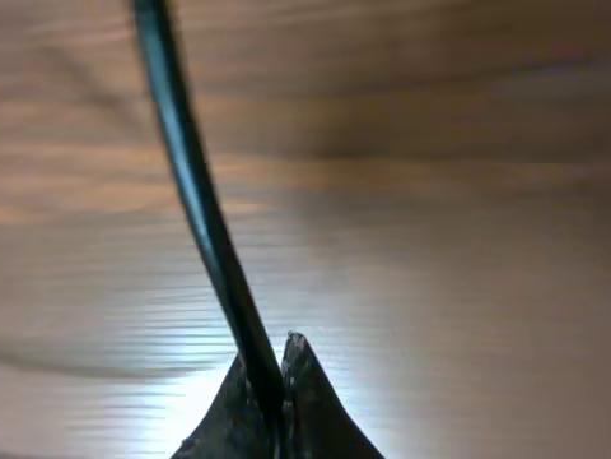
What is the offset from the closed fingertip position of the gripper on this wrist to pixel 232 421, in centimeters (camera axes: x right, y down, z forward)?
(-0.1, -0.6, -3.3)

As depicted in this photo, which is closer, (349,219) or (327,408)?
(327,408)

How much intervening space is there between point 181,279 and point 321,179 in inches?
3.00

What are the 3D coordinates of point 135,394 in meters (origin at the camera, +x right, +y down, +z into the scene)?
(-0.079, 0.077, 0.184)

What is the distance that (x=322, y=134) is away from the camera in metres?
0.177

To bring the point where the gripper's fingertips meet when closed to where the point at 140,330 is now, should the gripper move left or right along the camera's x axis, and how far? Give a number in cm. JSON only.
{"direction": "left", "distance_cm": 6.6}

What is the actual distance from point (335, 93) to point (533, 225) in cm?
9.7

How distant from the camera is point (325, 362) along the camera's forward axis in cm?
18.1

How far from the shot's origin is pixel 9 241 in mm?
183

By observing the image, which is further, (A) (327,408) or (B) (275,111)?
(B) (275,111)

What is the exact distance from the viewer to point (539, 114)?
174 mm

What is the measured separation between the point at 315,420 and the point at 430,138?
0.457ft

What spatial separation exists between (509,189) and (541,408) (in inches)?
3.58

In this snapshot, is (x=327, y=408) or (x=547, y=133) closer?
(x=327, y=408)

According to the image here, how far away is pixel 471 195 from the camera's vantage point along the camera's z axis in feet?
0.577

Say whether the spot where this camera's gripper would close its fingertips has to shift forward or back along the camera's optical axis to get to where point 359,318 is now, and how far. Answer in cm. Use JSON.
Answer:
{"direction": "forward", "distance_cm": 8.5}

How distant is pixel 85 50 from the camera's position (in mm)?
178

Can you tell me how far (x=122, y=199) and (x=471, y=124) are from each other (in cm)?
15.3

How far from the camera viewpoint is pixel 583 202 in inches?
6.89

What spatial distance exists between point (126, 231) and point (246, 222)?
0.056 m

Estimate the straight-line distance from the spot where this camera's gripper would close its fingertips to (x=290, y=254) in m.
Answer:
0.088

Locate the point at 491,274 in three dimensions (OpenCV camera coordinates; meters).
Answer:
(0.076, 0.018, 0.177)

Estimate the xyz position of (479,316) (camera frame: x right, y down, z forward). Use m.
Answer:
(0.071, 0.036, 0.178)

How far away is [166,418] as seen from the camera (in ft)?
0.605

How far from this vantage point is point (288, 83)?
0.577ft
